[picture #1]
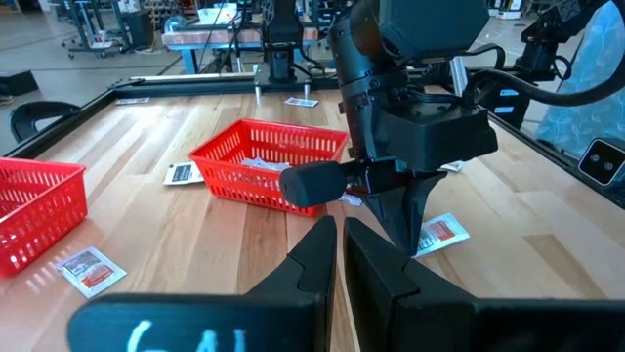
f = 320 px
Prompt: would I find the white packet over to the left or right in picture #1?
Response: left

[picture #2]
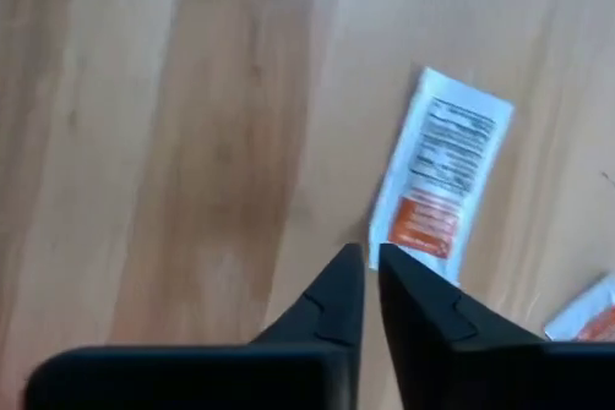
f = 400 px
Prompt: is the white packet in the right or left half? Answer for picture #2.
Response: right

